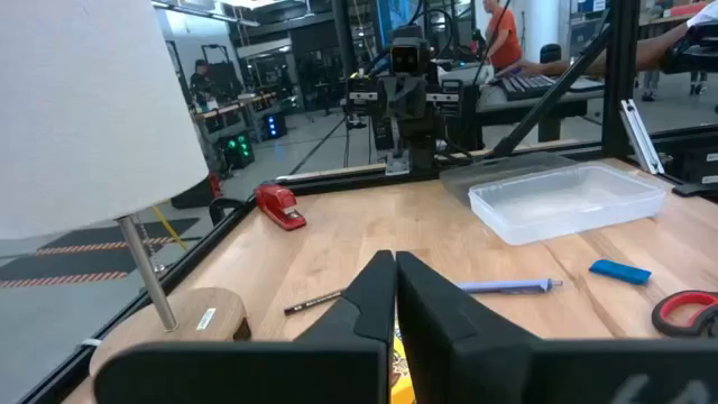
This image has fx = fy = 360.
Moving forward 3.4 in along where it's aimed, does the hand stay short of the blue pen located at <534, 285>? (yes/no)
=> yes
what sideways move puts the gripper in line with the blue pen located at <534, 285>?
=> Approximately 16.2 cm right.
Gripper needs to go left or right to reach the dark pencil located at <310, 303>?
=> Left for the dark pencil located at <310, 303>.
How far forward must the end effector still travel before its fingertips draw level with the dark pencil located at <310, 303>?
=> The dark pencil located at <310, 303> is 24.8 cm ahead.
